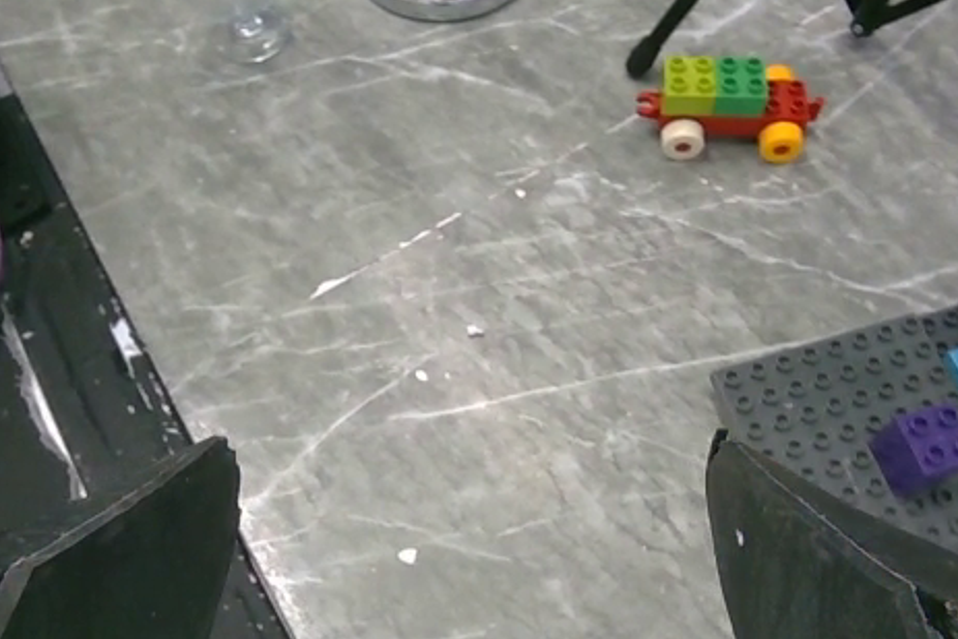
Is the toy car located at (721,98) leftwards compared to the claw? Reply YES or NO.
NO

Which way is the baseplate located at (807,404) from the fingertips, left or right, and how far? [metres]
right: 0.175 m

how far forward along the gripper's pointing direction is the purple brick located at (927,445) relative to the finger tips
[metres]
0.143 m

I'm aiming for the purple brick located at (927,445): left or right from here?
right

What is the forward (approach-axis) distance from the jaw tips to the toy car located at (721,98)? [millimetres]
369 mm

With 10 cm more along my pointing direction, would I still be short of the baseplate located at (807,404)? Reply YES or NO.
YES

